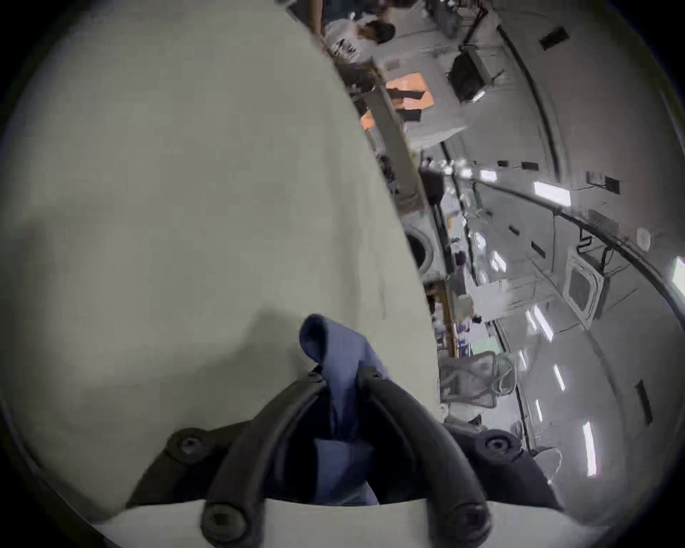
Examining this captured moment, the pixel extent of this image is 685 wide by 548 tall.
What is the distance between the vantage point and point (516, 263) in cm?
562.2

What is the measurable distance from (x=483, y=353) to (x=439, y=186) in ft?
3.948

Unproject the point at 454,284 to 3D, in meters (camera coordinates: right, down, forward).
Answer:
(1.113, 0.099, 1.836)

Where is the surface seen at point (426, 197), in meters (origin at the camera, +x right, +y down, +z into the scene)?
(0.554, -0.512, 1.214)

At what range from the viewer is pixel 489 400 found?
1078 mm

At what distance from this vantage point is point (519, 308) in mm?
5230

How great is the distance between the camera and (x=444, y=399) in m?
1.273

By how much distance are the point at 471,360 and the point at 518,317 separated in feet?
22.626

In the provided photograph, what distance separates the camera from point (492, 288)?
5778 millimetres

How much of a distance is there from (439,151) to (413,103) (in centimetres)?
240.0

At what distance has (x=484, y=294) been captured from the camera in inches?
227.73

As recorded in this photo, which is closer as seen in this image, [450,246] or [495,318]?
[450,246]

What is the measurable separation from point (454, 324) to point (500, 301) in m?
5.613

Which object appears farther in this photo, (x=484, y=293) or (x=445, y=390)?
(x=484, y=293)

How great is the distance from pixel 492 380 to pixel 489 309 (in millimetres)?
5967

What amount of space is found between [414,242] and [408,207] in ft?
0.874

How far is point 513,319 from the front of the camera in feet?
18.259

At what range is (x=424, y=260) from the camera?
149.1 centimetres

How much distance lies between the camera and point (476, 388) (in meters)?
1.144

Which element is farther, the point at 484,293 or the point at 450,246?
the point at 484,293

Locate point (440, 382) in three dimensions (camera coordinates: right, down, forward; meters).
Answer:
(0.747, 0.829, 1.309)
